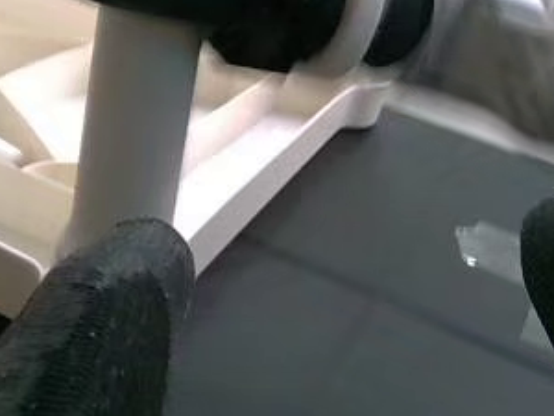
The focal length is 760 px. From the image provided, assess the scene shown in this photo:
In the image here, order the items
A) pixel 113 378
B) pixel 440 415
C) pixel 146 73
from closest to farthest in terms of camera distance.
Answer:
pixel 113 378, pixel 146 73, pixel 440 415

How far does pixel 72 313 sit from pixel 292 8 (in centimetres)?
17.6

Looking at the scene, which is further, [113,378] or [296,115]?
[296,115]

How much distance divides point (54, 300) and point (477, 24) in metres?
0.231

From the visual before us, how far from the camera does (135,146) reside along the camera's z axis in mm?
251

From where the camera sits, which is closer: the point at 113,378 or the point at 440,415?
the point at 113,378

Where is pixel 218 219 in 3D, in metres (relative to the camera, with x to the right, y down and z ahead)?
(-0.028, 0.005, 0.373)

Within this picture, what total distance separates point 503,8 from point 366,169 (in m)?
0.293

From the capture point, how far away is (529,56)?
266 mm

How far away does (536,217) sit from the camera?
101mm

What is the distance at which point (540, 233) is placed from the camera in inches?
3.84

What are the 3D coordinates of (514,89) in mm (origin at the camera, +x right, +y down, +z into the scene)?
(88, -44, 273)

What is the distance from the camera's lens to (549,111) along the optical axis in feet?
0.886

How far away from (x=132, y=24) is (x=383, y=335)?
224 millimetres

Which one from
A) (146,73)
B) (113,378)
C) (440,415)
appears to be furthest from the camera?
(440,415)

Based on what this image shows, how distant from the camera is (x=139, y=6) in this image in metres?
0.217

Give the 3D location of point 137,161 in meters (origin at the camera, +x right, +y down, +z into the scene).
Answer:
(-0.046, -0.016, 0.254)

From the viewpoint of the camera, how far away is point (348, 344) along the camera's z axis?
378 mm

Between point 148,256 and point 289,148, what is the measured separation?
1.176 ft

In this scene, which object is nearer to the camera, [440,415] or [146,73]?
[146,73]

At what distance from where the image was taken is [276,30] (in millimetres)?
238

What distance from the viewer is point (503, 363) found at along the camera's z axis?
388 millimetres

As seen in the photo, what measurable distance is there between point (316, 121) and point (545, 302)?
395 mm
